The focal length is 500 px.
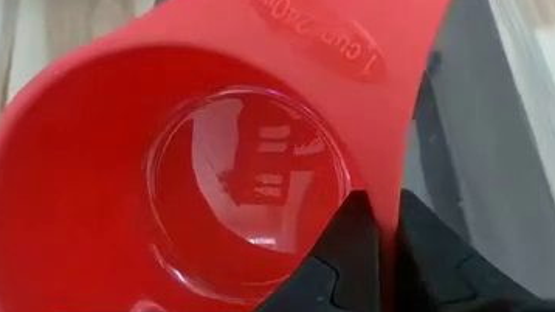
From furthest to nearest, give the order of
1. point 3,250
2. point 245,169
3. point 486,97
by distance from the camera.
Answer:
1. point 486,97
2. point 245,169
3. point 3,250

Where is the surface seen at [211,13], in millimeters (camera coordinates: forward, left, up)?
(91, 12, 26)

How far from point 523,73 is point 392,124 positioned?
222mm

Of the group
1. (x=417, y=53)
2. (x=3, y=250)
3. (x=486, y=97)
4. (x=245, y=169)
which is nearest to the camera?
(x=417, y=53)

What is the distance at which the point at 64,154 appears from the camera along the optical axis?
0.384ft

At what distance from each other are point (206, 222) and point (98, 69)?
54mm

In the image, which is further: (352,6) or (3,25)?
(3,25)

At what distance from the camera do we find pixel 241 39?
0.090 meters

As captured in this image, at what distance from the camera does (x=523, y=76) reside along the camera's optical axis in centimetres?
27.0

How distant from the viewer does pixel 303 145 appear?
129 mm

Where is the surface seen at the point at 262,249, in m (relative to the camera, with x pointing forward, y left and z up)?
(0.137, 0.004, -0.025)

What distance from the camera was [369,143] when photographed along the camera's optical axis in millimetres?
88

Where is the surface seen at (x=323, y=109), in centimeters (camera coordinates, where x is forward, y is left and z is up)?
(8.9, -0.8, 0.8)

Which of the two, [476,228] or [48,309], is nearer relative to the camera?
[48,309]

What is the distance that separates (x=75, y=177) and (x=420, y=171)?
0.597 ft

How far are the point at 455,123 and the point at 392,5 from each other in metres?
0.195

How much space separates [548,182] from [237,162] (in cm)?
18.7

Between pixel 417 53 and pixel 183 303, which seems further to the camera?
pixel 183 303

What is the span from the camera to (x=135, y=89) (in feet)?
0.372

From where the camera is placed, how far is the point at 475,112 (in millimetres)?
266

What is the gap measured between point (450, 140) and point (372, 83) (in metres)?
0.191

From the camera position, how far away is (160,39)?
0.305ft

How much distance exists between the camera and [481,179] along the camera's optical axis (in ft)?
0.828
